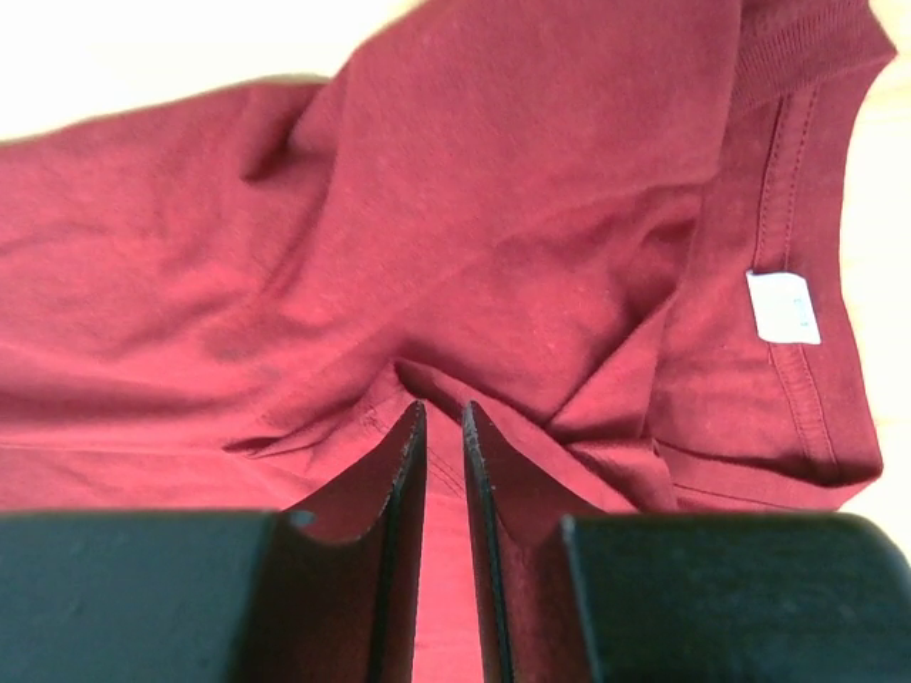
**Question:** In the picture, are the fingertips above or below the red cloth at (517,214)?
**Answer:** Below.

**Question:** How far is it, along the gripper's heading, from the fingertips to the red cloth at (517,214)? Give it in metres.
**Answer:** 0.06 m.

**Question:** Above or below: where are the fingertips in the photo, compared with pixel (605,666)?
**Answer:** Above.

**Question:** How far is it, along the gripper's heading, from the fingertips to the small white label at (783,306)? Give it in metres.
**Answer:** 0.05 m.

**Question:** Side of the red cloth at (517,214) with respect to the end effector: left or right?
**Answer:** Right.

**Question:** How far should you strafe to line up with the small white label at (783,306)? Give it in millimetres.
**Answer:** Right 113 mm.

